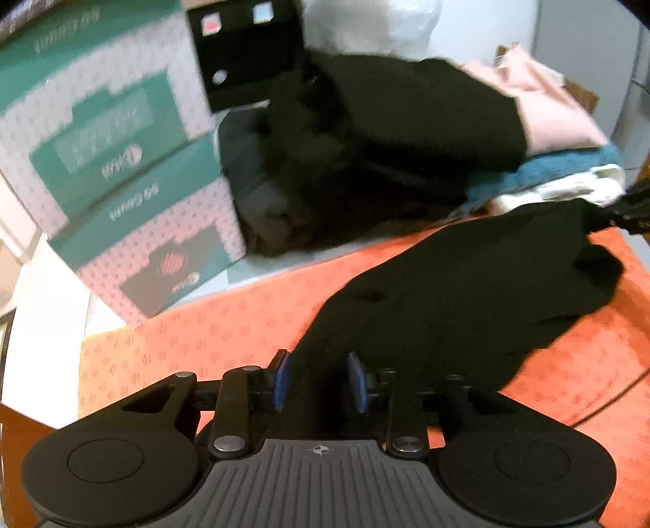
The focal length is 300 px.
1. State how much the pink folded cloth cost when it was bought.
I can't tell what the pink cloth cost from a photo.
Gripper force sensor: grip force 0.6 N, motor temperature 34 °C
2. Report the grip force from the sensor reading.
The grip force is 0.6 N.
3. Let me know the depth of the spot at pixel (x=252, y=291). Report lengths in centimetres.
~30 cm
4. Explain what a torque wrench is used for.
A torque wrench is used to tighten bolts or nuts to a specific torque.
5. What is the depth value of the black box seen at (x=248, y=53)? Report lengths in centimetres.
~52 cm
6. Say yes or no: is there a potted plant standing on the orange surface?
No, there isn't one.
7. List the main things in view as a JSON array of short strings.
["black robot gripper", "black cloth on the orange surface", "pile of dark fabric", "pink folded cloth", "blue folded cloth", "white folded cloth", "green and pink boxes", "black box", "orange patterned covering"]
